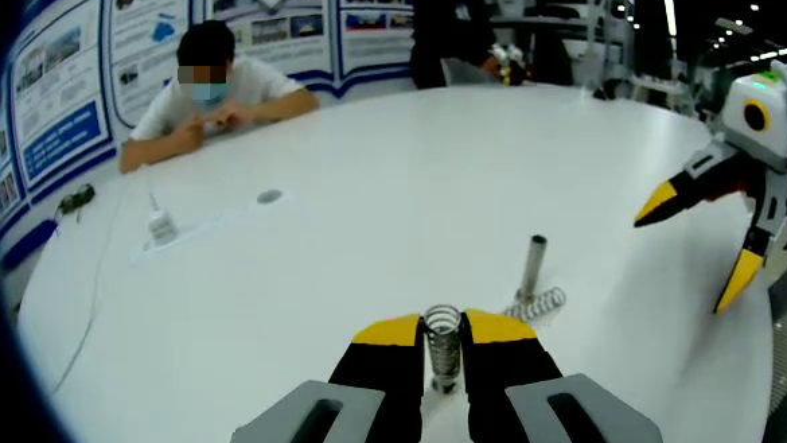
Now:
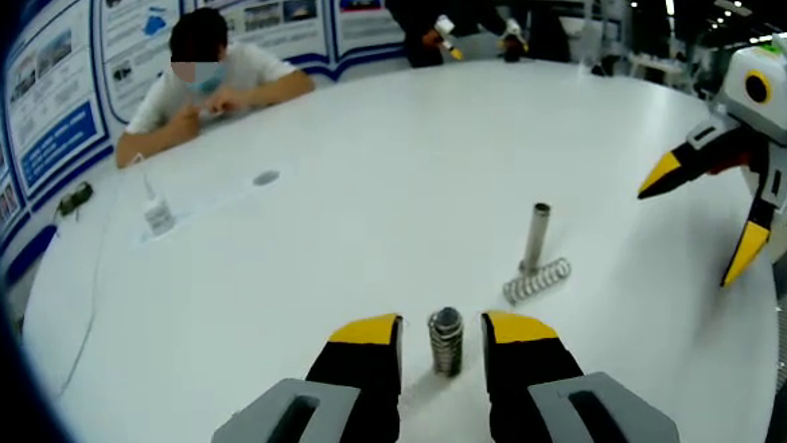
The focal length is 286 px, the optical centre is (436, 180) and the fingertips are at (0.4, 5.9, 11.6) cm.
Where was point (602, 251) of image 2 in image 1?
[596, 279]
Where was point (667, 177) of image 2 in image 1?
[664, 205]
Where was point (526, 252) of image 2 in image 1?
[523, 281]
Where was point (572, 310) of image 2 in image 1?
[567, 336]
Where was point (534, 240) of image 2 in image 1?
[531, 270]
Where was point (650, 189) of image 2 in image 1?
[647, 217]
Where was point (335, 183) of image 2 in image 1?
[338, 206]
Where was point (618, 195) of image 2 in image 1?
[614, 224]
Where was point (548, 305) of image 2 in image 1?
[542, 331]
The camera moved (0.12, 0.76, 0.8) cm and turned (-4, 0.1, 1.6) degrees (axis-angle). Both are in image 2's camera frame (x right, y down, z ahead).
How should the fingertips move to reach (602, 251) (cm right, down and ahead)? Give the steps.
Same point in image 1: (596, 279)
Lens distortion: too large to triangulate
Depth by eye ≈ 21.1 cm
Right of the camera ≈ 14.2 cm
Down from the camera ≈ 6.1 cm
From the fingertips = (right, down, depth) - fingertips = (14.2, 6.1, 21.1) - (0.4, 5.9, 11.6) = (13.8, 0.2, 9.5) cm
Would the fingertips close on that exact spot? no
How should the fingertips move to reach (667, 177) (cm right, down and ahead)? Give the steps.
Same point in image 1: (664, 205)
Lens distortion: too large to triangulate
Depth by eye ≈ 17.5 cm
Right of the camera ≈ 18.6 cm
Down from the camera ≈ -0.3 cm
From the fingertips = (right, down, depth) - fingertips = (18.6, -0.3, 17.5) - (0.4, 5.9, 11.6) = (18.2, -6.2, 5.9) cm
Would the fingertips close on that exact spot? no
